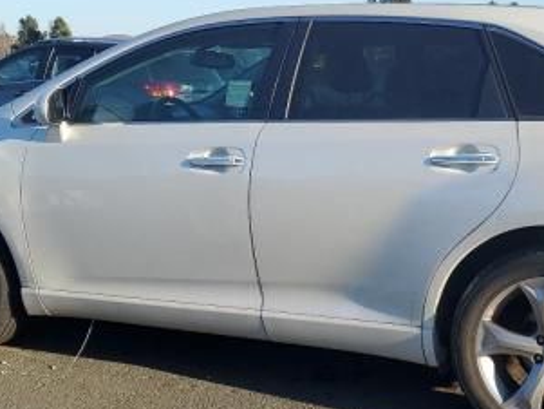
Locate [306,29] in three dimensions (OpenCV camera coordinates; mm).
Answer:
(153, -758, 4413)

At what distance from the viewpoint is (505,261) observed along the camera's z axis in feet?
12.3

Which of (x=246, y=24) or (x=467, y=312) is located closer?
(x=467, y=312)

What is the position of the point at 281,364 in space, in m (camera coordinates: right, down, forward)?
(0.05, 0.79, 4.97)

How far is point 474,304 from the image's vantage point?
3.80 meters

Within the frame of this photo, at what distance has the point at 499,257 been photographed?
380 cm

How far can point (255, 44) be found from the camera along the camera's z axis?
4.53m

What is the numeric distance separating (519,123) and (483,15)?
0.54 metres

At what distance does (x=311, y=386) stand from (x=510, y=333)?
1187mm

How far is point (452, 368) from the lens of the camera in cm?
399

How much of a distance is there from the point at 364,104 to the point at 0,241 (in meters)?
1.99

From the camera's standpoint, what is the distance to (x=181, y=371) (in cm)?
492

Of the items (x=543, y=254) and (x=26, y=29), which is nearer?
(x=543, y=254)

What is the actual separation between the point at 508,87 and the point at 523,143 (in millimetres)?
265

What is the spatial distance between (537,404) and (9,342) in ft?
9.57

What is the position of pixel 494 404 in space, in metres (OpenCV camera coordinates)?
(0.87, 0.78, 3.82)

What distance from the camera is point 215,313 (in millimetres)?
4470

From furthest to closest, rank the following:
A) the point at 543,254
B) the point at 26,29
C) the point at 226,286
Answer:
1. the point at 26,29
2. the point at 226,286
3. the point at 543,254

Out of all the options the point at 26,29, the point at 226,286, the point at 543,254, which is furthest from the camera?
the point at 26,29

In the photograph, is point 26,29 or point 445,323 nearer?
point 445,323

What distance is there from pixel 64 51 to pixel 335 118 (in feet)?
29.8

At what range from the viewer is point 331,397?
14.8ft

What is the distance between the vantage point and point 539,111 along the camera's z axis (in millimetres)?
3791
